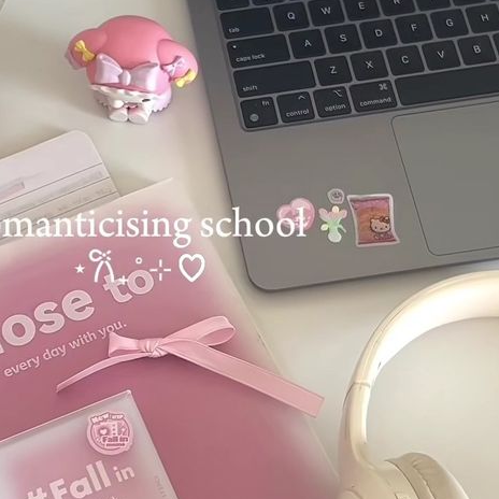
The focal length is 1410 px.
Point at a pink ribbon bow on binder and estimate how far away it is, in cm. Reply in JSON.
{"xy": [205, 357], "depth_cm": 68.2}
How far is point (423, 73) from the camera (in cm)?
74.9
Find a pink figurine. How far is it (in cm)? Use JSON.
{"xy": [132, 66], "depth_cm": 72.4}
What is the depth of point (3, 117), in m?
0.757
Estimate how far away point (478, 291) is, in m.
0.674
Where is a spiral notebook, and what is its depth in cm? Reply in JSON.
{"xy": [223, 471], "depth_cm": 66.4}
